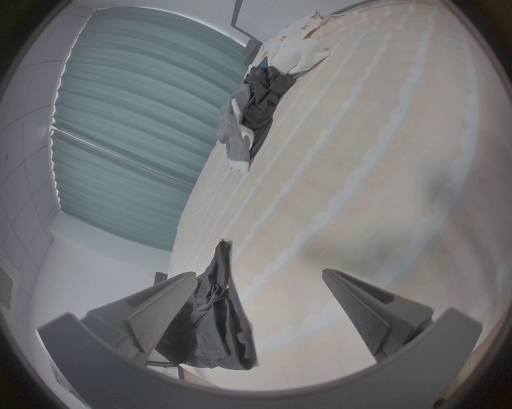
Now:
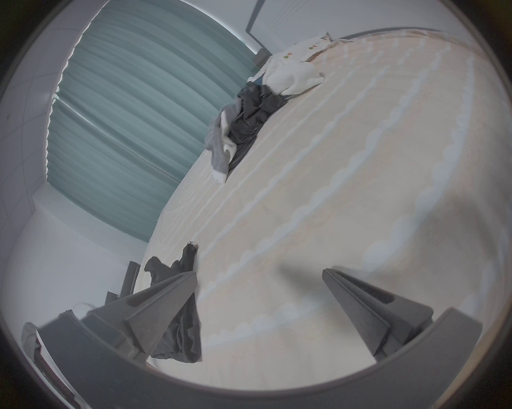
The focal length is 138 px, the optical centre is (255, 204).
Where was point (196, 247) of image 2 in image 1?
[229, 243]
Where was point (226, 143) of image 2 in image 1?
[243, 129]
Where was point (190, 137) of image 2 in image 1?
[196, 140]
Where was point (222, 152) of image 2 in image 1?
[241, 140]
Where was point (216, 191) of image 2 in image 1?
[239, 182]
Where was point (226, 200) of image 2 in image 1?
[255, 186]
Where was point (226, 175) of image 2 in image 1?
[249, 163]
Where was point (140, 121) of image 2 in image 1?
[144, 133]
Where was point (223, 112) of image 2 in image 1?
[233, 99]
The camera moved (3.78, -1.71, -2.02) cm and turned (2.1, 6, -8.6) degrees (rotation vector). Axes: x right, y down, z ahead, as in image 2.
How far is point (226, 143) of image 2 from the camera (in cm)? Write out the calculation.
Same point in image 1: (243, 129)
Lens distortion: too large to triangulate
Depth ≈ 32.6 cm
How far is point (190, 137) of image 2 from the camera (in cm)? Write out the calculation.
Same point in image 1: (196, 140)
Lens distortion: too large to triangulate
Depth ≈ 139.3 cm
